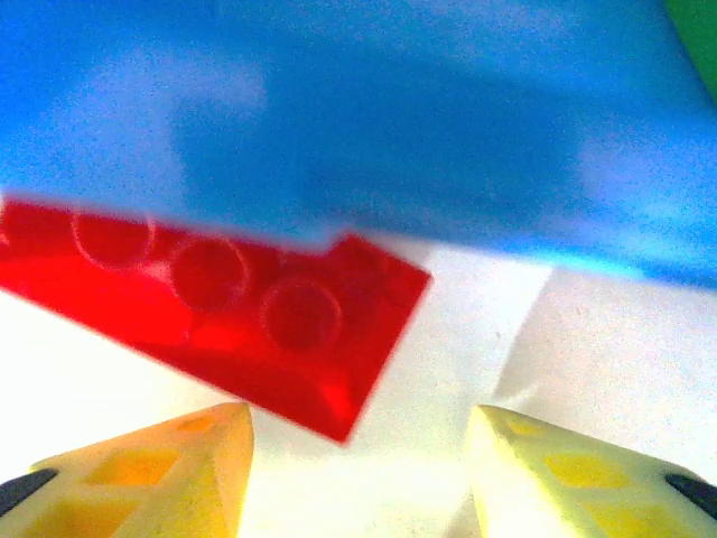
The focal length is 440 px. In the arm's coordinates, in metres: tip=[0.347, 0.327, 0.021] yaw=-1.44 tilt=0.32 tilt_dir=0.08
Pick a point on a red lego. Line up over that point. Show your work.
Red lego: pixel (295, 331)
Spot straight below the gripper: (362, 421)
Gap right in the image ≈ -0.012 m
Gap up in the image ≈ 0.026 m
Image right, in the arm's axes = (cos(yaw), sin(yaw)) = (cos(-1.44), sin(-1.44)) = (0.130, -0.991)
Image up, in the arm's axes = (-sin(yaw), cos(yaw)) = (0.991, 0.130)
Move = gap right · image right + gap up · image up = -0.012 · (0.130, -0.991) + 0.026 · (0.991, 0.130) = (0.024, 0.015) m
Goal = tip + move = (0.347, 0.327) + (0.024, 0.015) = (0.371, 0.342) m
Distance to move = √(0.024² + 0.015²) = 0.028 m
Already lined up (within 0.02 m)? 0.028 ≥ 0.02, so no
